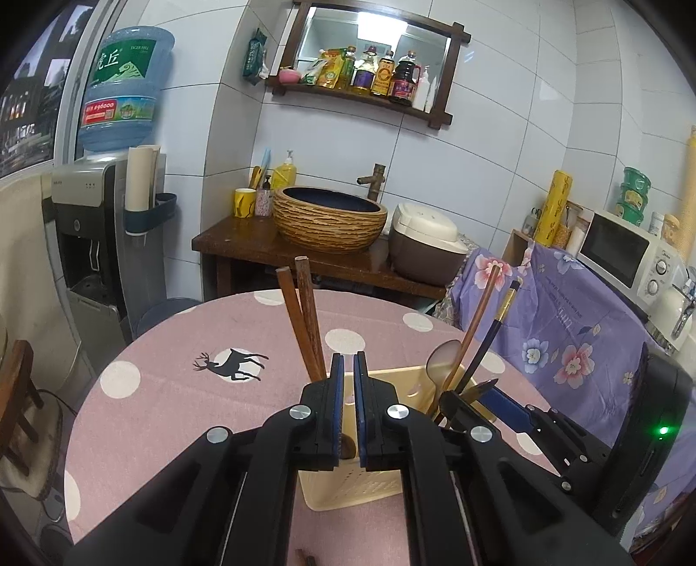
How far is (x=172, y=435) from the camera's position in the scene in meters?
0.229

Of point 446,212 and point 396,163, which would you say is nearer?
point 396,163

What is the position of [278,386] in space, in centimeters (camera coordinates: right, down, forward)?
(-9.7, 13.0, 34.3)

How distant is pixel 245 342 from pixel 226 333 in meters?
0.039

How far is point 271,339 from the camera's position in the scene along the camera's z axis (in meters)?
0.425

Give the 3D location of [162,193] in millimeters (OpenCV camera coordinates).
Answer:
(-581, -307, 643)

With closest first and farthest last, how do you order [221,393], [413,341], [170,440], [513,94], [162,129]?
[170,440] → [221,393] → [413,341] → [162,129] → [513,94]

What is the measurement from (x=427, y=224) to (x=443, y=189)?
1.739ft

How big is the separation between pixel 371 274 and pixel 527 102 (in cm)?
116.7

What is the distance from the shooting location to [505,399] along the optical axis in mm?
161

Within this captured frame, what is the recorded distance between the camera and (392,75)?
76.0 cm

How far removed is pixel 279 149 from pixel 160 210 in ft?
1.964

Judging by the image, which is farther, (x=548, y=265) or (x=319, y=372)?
(x=548, y=265)

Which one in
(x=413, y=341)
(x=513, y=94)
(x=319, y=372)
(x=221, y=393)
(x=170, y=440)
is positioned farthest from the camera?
(x=513, y=94)

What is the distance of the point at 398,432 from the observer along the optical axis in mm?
72

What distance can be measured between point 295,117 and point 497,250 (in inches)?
44.82

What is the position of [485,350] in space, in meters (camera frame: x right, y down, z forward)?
(0.120, 0.051, 0.209)

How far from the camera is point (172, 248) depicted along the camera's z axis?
0.772m

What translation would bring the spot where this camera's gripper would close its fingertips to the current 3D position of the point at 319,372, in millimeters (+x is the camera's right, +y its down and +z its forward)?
(-19, 17, 38)

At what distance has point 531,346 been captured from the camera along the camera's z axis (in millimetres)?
831

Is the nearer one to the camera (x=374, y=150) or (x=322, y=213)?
(x=322, y=213)

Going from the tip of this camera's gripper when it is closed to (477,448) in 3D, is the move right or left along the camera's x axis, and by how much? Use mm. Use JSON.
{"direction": "right", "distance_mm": 36}

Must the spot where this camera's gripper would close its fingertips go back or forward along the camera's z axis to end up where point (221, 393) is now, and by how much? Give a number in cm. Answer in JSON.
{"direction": "forward", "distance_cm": 17.5}

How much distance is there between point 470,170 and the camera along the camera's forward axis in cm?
101.7

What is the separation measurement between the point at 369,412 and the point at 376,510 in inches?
9.47

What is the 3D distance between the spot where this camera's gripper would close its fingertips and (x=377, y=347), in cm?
34.7

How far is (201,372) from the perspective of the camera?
1.059 ft
